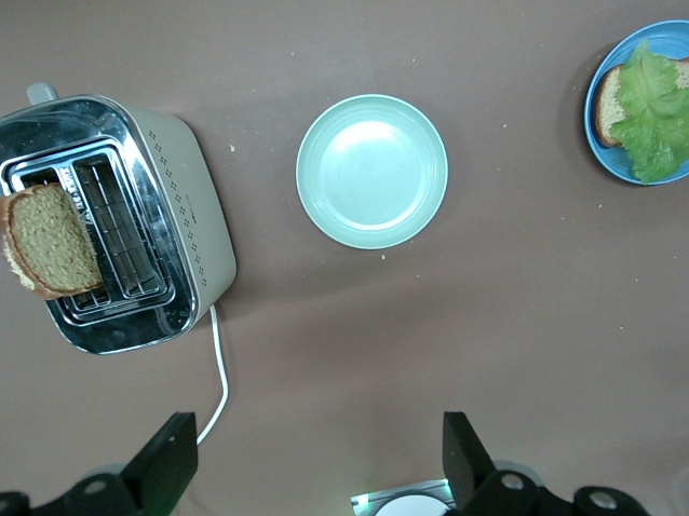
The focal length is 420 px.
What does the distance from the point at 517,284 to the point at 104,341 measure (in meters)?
0.533

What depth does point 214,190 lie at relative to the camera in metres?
0.559

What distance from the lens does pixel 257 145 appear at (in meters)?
0.564

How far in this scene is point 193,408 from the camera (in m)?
0.652

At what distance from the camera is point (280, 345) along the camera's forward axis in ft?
2.061

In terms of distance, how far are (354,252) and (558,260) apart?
29.5cm

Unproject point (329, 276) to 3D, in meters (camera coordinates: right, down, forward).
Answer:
(-0.021, 0.027, 0.605)

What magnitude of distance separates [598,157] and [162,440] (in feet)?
1.989

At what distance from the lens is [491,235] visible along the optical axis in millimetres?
591

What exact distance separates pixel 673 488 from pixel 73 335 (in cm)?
91.3

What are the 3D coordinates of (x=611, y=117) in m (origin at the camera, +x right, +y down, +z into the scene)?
(0.346, -0.182, 0.535)

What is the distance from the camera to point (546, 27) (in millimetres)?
533

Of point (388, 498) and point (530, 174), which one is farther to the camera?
point (388, 498)

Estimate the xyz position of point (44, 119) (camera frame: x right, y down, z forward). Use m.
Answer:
(-0.273, -0.126, 0.381)

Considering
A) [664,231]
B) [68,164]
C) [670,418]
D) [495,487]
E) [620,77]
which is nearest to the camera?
[495,487]

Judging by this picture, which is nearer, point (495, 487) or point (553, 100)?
point (495, 487)

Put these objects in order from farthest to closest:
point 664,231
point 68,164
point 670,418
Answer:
point 670,418
point 664,231
point 68,164

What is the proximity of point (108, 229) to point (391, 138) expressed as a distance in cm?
35.2

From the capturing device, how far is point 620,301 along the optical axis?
612 mm

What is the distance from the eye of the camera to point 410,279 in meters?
0.605

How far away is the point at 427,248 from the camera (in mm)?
596

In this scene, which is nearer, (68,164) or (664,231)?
(68,164)

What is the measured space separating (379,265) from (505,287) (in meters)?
0.189
